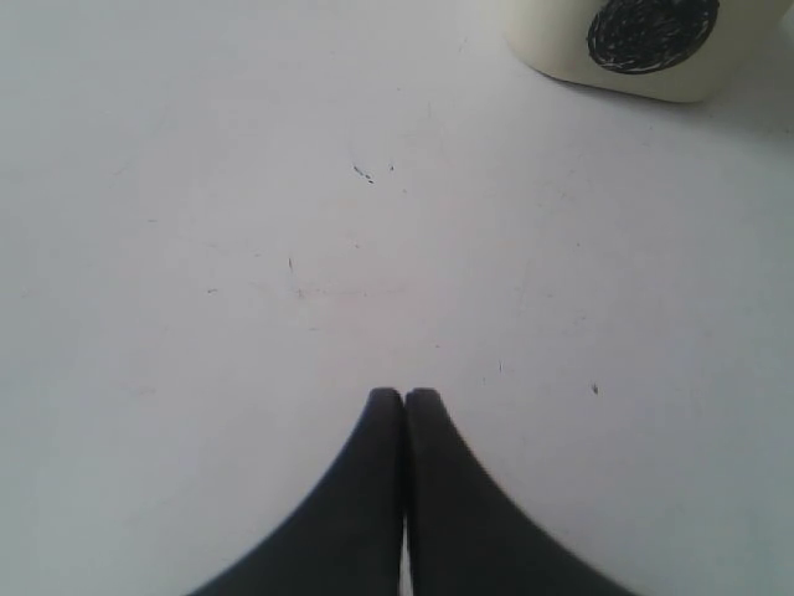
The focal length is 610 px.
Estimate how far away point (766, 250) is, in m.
0.368
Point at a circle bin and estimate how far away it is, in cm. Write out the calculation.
Position in the image: (558, 49)
Opposite edges: (514, 51), (752, 51)
Size in pixels = 752 - 514 = 238 px
True size: about 16.4 cm
Depth = focal length * true size / size in pixels = 610 * 16.4 / 238 = 42.0 cm
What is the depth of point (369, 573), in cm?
6.2
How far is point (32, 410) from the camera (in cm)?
22.1
